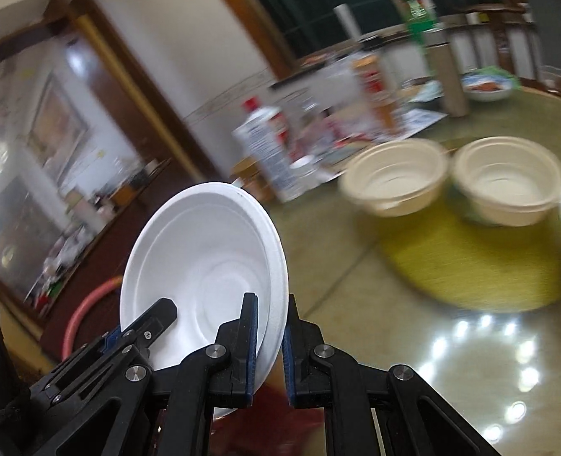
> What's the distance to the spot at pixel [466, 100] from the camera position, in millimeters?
377 mm or so.
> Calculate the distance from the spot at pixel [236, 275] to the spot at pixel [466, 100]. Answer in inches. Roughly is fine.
22 in or so.
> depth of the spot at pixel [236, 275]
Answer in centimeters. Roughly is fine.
17 cm from the camera.
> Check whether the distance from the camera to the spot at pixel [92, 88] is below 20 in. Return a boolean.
false
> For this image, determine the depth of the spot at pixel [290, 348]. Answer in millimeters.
Looks like 82 mm.
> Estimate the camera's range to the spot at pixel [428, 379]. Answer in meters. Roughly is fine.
I'd say 0.17 m.
